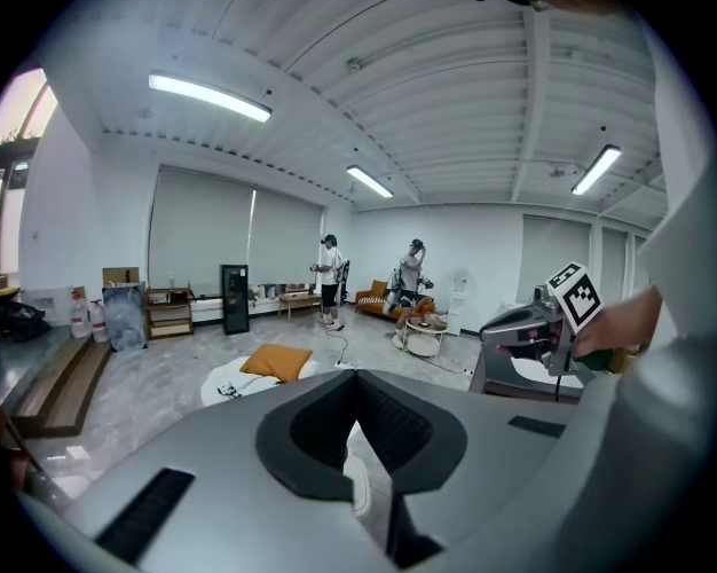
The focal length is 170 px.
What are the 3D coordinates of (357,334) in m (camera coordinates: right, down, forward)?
(-0.009, 0.829, 2.934)

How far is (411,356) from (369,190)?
355.5cm

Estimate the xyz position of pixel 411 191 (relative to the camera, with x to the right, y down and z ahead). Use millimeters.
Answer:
(1066, -1884, 3112)

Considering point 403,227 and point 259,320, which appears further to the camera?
point 403,227

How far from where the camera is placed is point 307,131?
1.774 metres

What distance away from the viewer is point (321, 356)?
2066 mm

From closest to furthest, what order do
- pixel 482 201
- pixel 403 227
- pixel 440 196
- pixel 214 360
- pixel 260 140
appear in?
pixel 214 360 < pixel 260 140 < pixel 482 201 < pixel 440 196 < pixel 403 227

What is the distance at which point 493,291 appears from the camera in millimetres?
2924

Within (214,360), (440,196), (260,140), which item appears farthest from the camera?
(440,196)

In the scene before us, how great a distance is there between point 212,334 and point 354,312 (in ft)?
9.820

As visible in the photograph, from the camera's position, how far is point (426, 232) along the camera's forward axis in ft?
11.985

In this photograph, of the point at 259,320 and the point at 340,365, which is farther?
the point at 259,320

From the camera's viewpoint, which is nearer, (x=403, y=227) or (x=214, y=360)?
(x=214, y=360)

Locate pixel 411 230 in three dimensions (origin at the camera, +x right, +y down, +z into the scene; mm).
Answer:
(1251, -1305, 3852)

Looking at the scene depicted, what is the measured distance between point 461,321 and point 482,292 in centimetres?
73.3

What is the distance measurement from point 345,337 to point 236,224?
284.8 centimetres

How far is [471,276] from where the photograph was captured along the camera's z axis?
3163 millimetres

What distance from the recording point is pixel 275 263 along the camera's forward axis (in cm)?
341.3

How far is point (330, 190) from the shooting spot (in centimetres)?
390.2

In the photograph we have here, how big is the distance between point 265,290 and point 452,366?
3461 millimetres

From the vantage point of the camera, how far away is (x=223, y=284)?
2090mm

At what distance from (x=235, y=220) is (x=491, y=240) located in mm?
4923

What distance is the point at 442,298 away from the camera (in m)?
3.513
